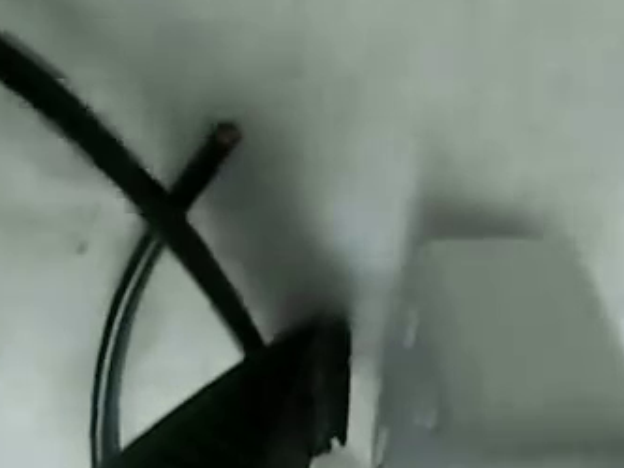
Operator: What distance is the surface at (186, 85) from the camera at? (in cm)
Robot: It's about 10.8 centimeters away.
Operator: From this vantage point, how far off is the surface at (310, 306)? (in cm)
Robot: Its depth is about 12.7 centimeters.
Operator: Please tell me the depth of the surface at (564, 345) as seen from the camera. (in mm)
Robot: Somewhere near 104 millimeters.
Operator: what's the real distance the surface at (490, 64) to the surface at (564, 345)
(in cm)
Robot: About 3.6 centimeters, straight-line.
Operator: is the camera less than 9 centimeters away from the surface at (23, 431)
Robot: No
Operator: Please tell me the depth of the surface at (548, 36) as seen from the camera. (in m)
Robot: 0.097 meters or so.
